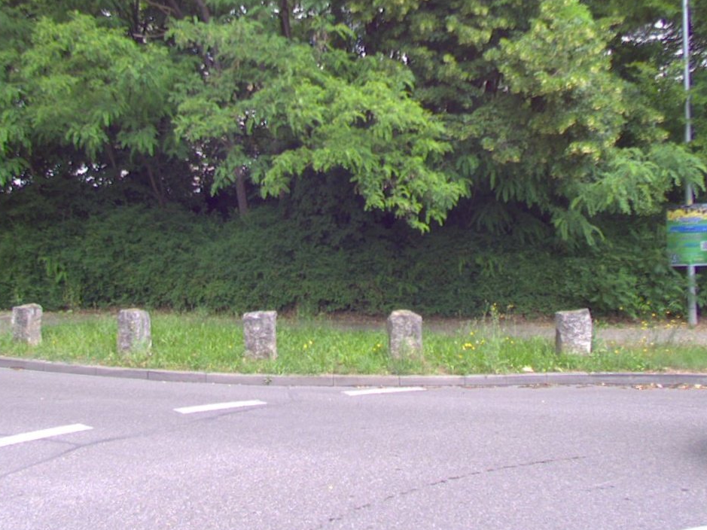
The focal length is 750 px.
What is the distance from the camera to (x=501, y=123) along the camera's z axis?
11.3 meters

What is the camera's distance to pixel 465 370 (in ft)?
30.3

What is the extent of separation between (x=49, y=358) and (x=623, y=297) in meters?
8.97

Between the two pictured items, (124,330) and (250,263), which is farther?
(250,263)

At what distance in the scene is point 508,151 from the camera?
1092 centimetres

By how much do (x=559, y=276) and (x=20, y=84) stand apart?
32.9 feet

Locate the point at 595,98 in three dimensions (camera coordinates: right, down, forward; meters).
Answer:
(3.23, -2.18, 10.42)

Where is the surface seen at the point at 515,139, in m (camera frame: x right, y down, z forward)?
(2.34, -1.79, 11.22)

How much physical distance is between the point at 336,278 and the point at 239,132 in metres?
3.37

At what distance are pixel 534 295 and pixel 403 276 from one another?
7.46 feet

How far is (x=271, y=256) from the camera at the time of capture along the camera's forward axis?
14.2 m

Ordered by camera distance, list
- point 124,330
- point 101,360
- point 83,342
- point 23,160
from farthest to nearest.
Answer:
1. point 23,160
2. point 124,330
3. point 83,342
4. point 101,360

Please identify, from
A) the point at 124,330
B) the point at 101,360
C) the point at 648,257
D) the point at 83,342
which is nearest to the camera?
the point at 101,360

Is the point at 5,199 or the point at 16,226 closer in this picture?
the point at 16,226

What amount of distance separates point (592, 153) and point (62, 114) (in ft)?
26.5

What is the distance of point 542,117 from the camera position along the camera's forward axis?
35.1 feet

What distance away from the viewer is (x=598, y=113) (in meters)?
10.3

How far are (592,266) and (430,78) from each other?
4.21m

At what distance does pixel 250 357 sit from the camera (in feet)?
31.3

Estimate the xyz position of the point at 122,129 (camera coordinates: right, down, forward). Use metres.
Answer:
(-4.56, -2.59, 14.39)

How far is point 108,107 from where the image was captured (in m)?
12.0

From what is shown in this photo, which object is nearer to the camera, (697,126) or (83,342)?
(83,342)

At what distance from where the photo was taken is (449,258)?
44.2 ft
